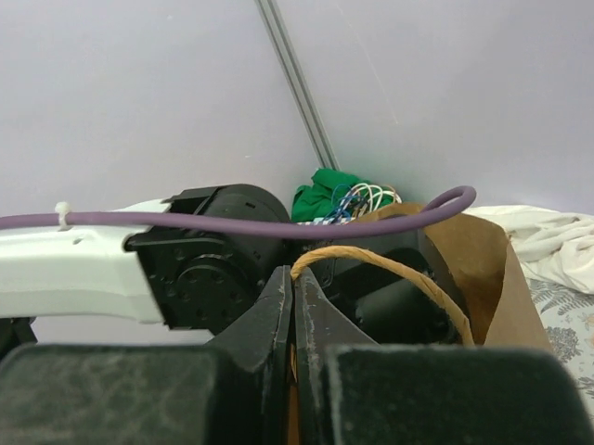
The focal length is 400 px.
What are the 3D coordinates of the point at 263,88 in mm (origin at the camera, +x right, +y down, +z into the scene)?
(-75, -297, 891)

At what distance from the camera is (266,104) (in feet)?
2.960

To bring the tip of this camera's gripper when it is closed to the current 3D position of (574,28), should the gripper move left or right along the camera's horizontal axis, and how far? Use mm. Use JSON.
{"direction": "right", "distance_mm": 358}

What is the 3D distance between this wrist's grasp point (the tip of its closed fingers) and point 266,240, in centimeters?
5.9

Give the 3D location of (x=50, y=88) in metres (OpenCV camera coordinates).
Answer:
(-0.401, -0.218, 0.647)

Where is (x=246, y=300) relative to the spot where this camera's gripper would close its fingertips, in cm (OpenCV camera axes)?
(-2.3, 1.7, 4.3)

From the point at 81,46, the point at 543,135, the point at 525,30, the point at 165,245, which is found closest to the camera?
the point at 165,245

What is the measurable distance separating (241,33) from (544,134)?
1.995 ft

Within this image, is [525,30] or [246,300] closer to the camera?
[246,300]

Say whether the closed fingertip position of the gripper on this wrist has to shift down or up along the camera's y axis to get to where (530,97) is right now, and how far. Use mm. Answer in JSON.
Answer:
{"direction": "up", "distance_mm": 206}

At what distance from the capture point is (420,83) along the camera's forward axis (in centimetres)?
71.8

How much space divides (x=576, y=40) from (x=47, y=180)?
2.645 ft

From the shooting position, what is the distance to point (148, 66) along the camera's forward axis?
737 millimetres

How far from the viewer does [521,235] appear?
0.651m

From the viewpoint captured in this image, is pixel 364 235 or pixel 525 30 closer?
pixel 364 235

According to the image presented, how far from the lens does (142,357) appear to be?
0.033m

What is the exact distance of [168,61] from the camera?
760 millimetres

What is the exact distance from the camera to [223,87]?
0.833 m

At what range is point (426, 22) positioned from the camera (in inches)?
25.66

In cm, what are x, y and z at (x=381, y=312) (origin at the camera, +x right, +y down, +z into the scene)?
(4.2, 4.5, 19.9)

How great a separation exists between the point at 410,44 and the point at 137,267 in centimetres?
65.1

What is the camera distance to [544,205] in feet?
2.206

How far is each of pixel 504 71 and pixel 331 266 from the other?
1.822 feet

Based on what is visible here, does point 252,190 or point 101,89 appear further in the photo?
point 101,89

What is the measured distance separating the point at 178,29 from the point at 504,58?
1.886 ft

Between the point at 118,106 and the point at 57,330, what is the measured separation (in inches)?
16.07

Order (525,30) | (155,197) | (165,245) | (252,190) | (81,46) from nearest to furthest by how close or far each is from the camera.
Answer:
1. (165,245)
2. (252,190)
3. (525,30)
4. (81,46)
5. (155,197)
